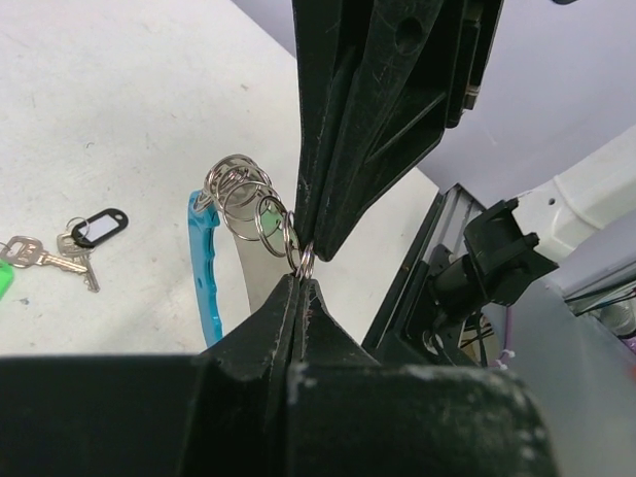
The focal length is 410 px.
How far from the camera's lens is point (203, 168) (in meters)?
0.426

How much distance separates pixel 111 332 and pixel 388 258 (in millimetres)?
329

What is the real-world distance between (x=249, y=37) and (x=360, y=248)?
0.408 metres

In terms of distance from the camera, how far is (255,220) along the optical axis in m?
0.155

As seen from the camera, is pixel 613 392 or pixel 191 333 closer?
pixel 191 333

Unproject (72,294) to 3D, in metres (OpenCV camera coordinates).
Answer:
(-0.175, 0.040, 0.284)

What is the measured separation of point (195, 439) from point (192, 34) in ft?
2.085

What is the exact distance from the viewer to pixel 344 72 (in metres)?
0.135

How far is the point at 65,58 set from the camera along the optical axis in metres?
0.410

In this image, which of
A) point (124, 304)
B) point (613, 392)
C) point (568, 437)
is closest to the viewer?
point (124, 304)

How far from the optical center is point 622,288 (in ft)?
2.157

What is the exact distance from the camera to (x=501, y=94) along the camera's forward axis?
2.084 feet

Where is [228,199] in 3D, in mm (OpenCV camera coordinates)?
(-35, -15, 159)

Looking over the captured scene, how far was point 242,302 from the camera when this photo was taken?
14.04 inches

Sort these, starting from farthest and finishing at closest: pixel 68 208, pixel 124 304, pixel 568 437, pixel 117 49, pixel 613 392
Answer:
pixel 613 392
pixel 568 437
pixel 117 49
pixel 68 208
pixel 124 304

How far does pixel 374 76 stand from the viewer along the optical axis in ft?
0.412

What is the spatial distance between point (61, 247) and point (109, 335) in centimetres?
7.8

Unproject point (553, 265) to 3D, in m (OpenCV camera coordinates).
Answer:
(0.232, 0.026, 0.397)

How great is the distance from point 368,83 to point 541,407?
52.4 centimetres

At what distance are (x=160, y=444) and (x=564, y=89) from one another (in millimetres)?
721

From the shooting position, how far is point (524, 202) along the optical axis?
0.405 m

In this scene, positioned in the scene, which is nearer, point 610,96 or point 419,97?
point 419,97

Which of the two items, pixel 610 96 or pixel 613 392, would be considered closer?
pixel 610 96
